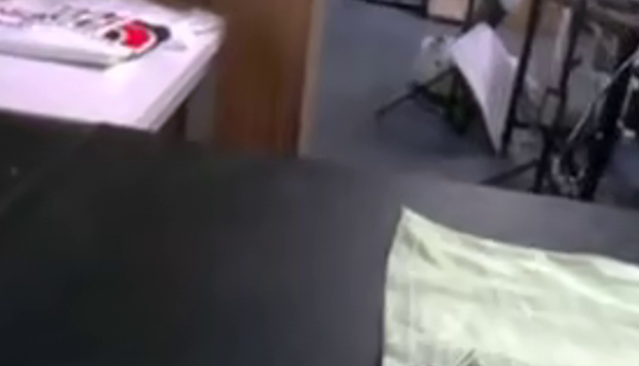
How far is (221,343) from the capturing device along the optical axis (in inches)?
15.62

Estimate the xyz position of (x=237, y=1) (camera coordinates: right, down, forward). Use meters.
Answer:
(-0.129, -0.294, 1.279)

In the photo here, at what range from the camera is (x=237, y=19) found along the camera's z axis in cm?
126.8

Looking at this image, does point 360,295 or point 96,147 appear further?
point 96,147

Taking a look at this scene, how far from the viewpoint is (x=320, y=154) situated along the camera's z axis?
295.3 centimetres

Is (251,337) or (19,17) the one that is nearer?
(251,337)

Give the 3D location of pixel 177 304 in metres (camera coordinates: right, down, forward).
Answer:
(-0.076, 0.066, 0.425)

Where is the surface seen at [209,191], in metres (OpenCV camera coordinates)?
(-0.078, 0.006, 0.568)

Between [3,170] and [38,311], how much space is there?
0.594 feet

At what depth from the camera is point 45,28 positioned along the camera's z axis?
845 mm

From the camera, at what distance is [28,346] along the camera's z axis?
37.6 cm

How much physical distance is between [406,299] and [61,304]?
7.47 inches

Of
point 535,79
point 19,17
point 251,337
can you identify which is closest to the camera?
point 251,337

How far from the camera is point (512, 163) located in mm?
3187

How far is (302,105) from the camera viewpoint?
1.094m

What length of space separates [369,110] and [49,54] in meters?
2.851

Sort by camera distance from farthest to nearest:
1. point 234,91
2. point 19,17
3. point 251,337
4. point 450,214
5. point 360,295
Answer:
1. point 234,91
2. point 19,17
3. point 450,214
4. point 360,295
5. point 251,337

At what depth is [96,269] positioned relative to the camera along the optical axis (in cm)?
44.8

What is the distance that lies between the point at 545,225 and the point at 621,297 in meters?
0.116

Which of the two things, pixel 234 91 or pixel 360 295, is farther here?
pixel 234 91

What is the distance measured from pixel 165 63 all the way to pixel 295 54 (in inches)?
9.93

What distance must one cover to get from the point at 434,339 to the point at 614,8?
7.371ft

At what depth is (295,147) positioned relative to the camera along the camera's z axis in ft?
3.688
